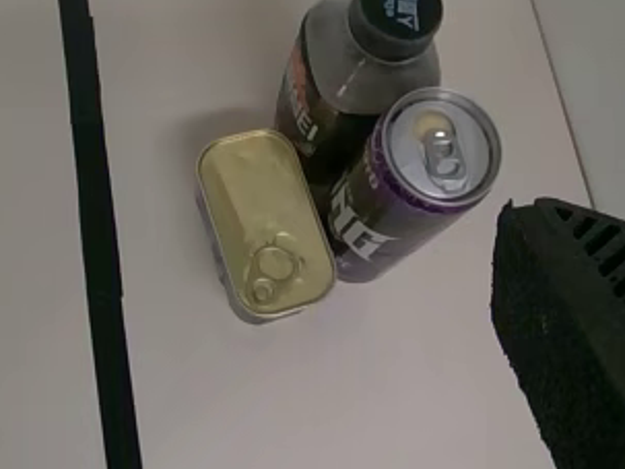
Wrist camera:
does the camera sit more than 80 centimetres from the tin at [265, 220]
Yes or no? No.
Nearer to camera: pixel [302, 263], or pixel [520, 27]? Pixel [302, 263].
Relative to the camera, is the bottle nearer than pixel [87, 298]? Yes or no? Yes.
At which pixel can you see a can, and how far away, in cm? [417, 182], 34.7 centimetres
